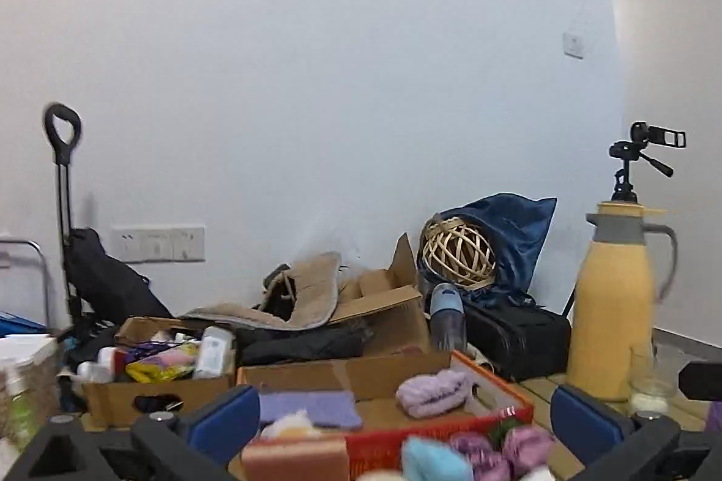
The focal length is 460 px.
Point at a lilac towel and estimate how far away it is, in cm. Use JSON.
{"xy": [424, 396], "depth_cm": 60.6}
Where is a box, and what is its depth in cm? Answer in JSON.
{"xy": [111, 402], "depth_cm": 50.1}
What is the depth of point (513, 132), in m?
1.321
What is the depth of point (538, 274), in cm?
140.9
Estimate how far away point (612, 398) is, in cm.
64.3
